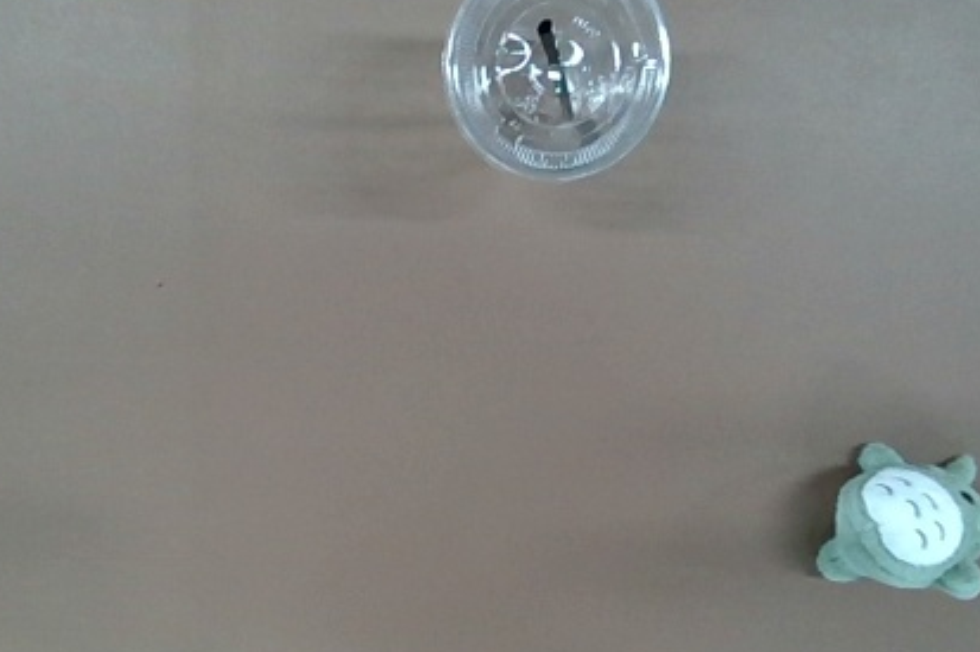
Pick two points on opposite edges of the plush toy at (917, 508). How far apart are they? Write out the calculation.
Actual size ≈ 7.3 cm
Opposite edges: (906, 586), (923, 466)
Size in pixels = sqrt((923 - 906)^2 + (586 - 466)^2) = 121 px
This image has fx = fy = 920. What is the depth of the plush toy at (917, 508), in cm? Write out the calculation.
Depth = focal length * actual size / size in pixels = 920 * 7.3 / 121 = 55.5 cm
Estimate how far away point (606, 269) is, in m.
0.563
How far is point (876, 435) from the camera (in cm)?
58.9
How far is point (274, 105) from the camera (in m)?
0.540
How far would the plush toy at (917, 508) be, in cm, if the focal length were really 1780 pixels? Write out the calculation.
Depth = focal length * actual size / size in pixels = 1780 * 7.3 / 121 = 107.4 cm
